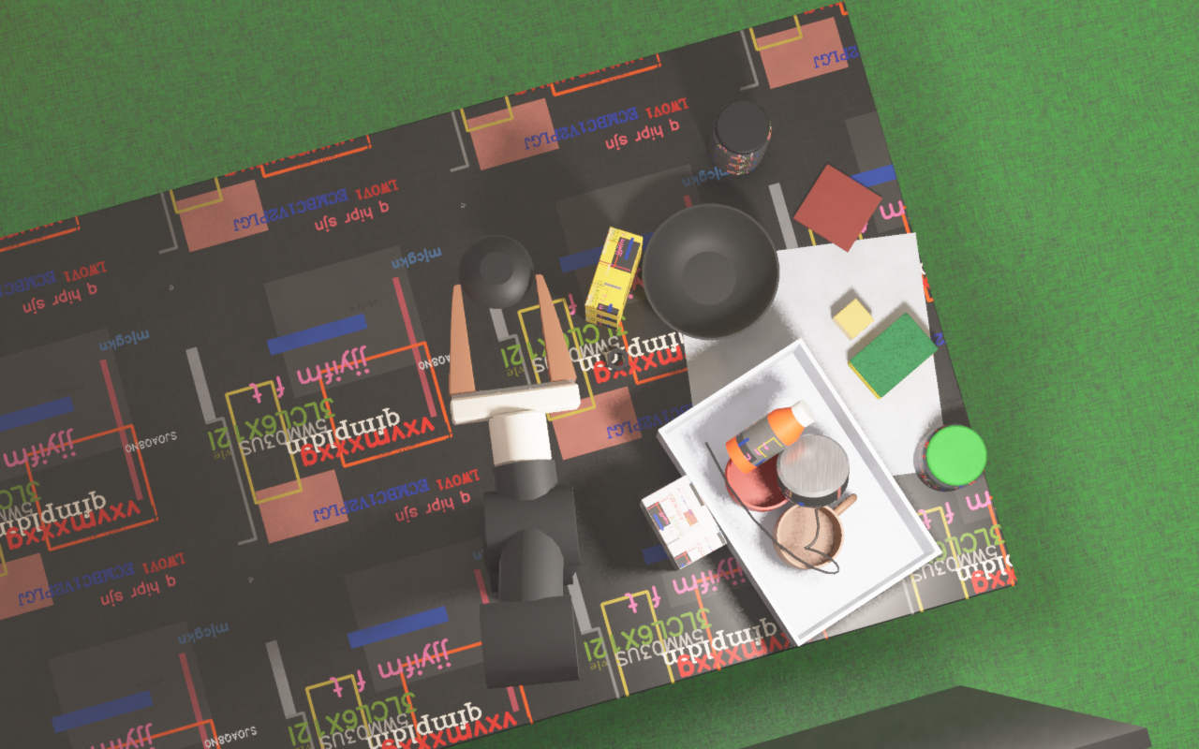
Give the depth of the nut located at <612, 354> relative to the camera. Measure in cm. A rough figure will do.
Estimated at 318 centimeters.
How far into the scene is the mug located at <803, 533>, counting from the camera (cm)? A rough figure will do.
Roughly 316 centimeters from the viewpoint.
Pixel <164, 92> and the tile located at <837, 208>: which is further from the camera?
Pixel <164, 92> lies farther out.
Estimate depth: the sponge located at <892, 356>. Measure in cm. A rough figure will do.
Maybe 315 centimeters.
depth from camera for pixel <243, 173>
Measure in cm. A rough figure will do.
Maybe 321 centimeters.
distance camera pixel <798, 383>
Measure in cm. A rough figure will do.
I'd say 318 centimeters.
